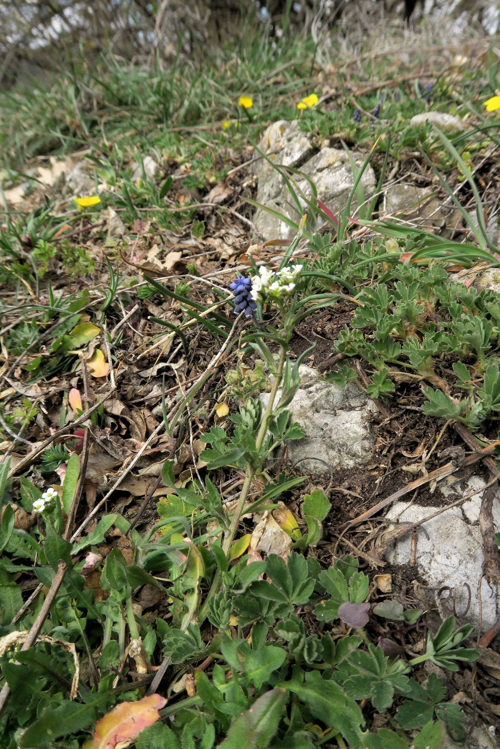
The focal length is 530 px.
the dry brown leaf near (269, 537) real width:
2 centimetres
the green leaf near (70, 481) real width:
1 centimetre
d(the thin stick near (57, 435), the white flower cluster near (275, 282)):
19 centimetres
